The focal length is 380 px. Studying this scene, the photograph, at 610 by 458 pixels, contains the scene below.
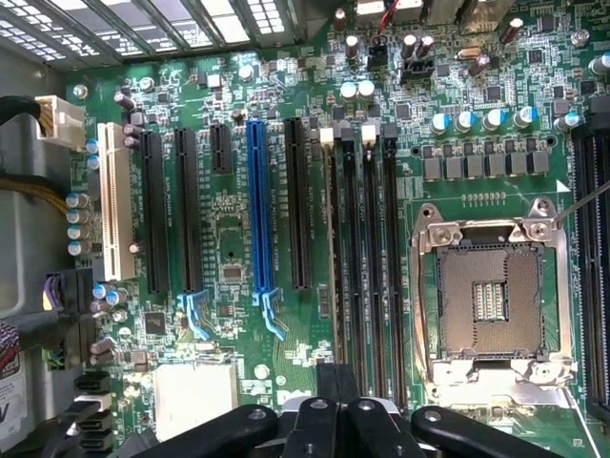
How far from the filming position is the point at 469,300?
0.192 meters

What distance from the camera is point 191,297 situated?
0.196m

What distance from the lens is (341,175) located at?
19.9 cm

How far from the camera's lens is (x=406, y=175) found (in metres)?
0.197

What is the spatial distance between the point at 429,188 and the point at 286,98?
3.57 inches

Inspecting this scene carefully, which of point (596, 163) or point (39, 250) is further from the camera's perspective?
point (39, 250)

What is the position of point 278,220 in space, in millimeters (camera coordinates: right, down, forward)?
(-14, -7, 205)

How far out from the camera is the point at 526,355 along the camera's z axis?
187mm

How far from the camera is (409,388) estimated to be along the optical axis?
0.197 metres

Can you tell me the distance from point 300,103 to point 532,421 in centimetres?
20.5

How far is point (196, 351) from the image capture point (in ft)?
0.696

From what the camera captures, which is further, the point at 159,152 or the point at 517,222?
the point at 159,152

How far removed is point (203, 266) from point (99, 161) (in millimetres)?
79

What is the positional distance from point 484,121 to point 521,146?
2.3cm

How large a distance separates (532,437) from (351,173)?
0.164 metres

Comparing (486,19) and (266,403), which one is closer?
(486,19)

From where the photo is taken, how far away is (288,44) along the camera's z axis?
0.204 meters

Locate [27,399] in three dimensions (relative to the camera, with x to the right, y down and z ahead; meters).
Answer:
(-0.147, 0.088, 0.197)

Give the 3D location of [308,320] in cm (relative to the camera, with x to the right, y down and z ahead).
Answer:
(0.2, 4.7, 20.4)

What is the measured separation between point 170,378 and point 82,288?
0.070 m

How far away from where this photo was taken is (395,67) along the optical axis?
19.7cm
